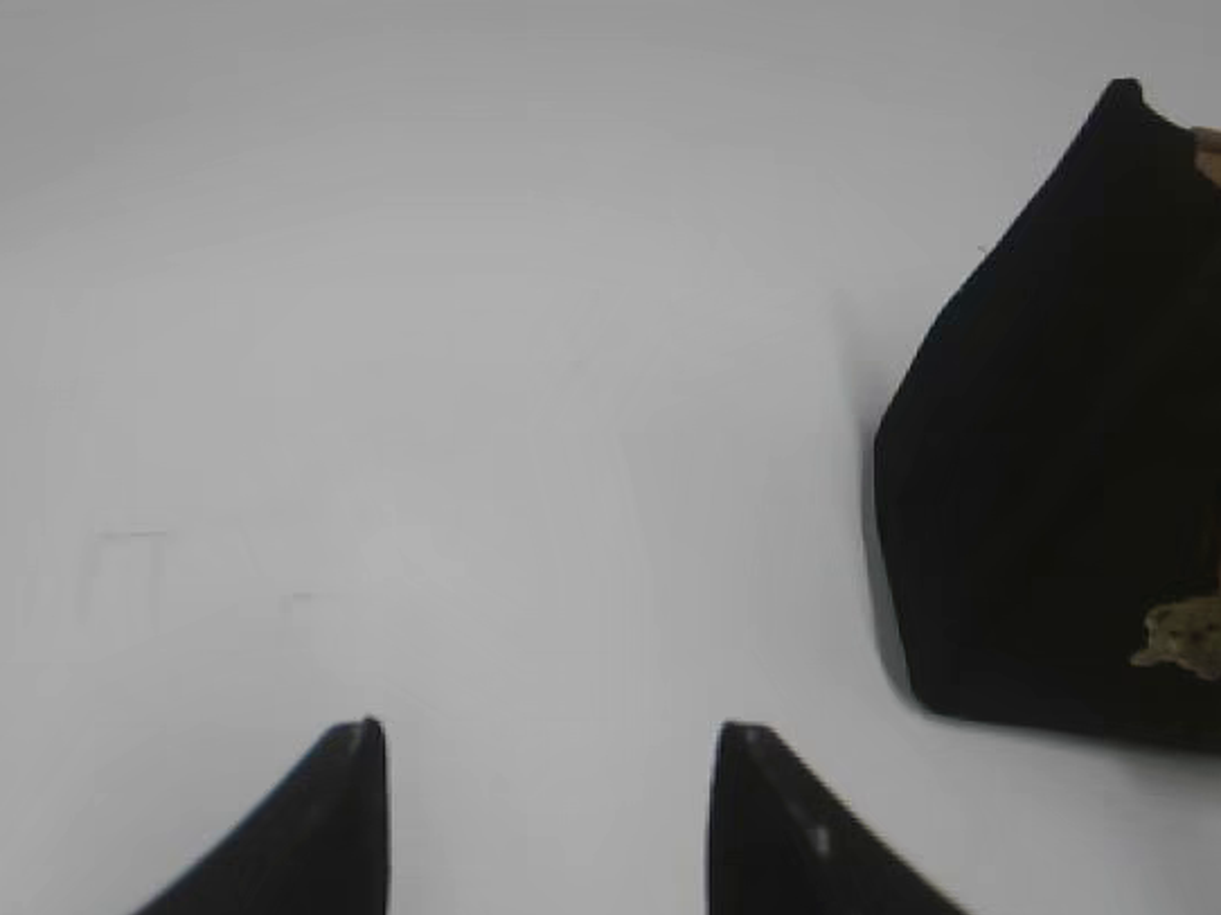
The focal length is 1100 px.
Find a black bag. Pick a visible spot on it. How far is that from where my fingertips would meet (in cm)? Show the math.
Where the fingertips would meet: at (553, 808), depth: about 12.0 cm
Black bag: at (1059, 451), depth: about 35.5 cm
Ahead = object depth - fingertip depth = 35.5 - 12.0 = 23.5 cm
Right of the fingertips: about 16.6 cm
Down from the fingertips: about -5.1 cm
Straight-line distance = sqrt(ahead^2 + right^2 + down^2) = sqrt(23.5^2 + 16.6^2 + (-5.1)^2) = 29.2 cm
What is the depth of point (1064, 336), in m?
0.363
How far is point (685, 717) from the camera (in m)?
0.415
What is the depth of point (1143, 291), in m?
0.332
